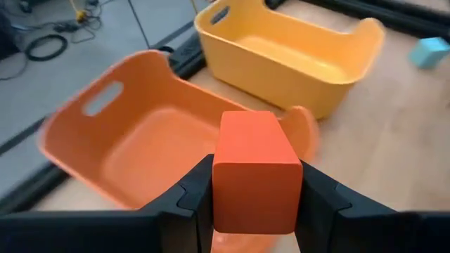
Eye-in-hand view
**Which way in the image would the light-blue cube @ (432,49) need to slide to cover the red-orange block @ (256,166), left or right?**
left

**If this photo were flipped horizontally, left to right, would the red-orange block @ (256,166) be on the left or right side of the light-blue cube @ (432,49)?**
right

**Cropping away the lower part of the picture bit by bit, which of the light-blue cube @ (432,49) or the red-orange block @ (256,166) is the last to remain?**
the light-blue cube

**Suppose a camera move to centre the orange bin @ (129,135) is too small. Which side of centre will the orange bin @ (129,135) still be on, left or right?**
left

